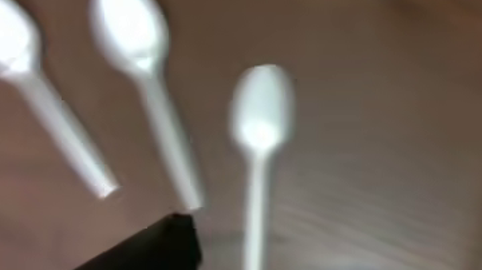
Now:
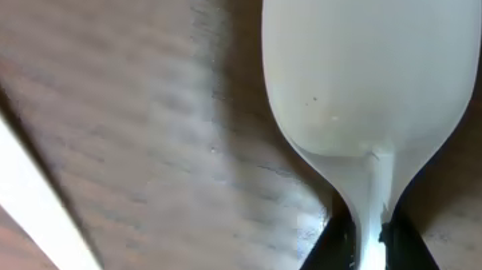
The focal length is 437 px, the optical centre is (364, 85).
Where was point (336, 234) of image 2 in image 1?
on the gripper
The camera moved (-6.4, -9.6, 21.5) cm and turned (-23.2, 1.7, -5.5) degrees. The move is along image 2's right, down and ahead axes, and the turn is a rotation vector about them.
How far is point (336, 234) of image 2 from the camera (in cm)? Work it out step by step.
Match in image 1: it moves with the camera, so can't triangulate
Estimated depth ≈ 8.0 cm
